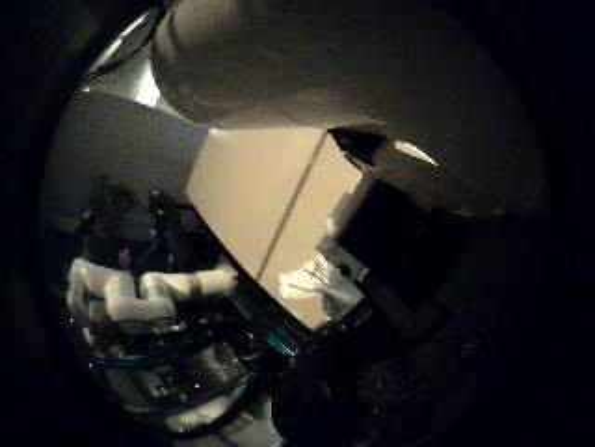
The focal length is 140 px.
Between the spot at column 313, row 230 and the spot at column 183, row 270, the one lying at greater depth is the spot at column 183, row 270.
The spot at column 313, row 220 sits 31 cm from the camera.
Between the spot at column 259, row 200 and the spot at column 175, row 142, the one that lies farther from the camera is the spot at column 175, row 142.
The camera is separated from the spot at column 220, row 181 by 55 cm.
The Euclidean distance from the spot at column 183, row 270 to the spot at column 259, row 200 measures 44 cm.
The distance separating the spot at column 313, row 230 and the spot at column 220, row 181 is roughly 47 cm.
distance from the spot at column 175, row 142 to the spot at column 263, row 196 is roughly 176 cm
